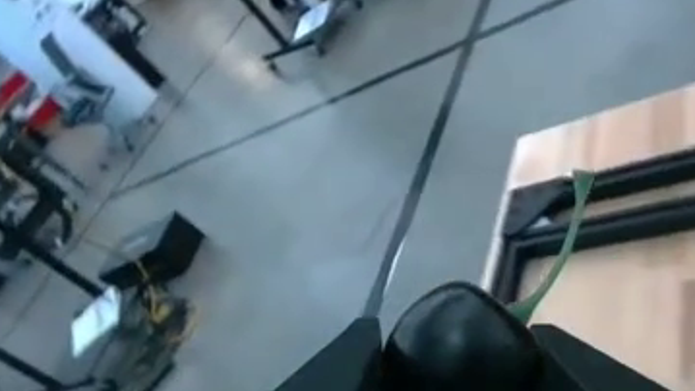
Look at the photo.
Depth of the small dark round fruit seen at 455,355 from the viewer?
0.09 metres

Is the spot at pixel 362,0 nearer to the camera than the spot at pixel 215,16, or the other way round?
The spot at pixel 362,0

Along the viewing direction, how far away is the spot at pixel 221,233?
3.24 metres

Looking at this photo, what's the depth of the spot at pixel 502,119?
2.32 metres

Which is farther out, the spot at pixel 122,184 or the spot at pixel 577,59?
The spot at pixel 122,184

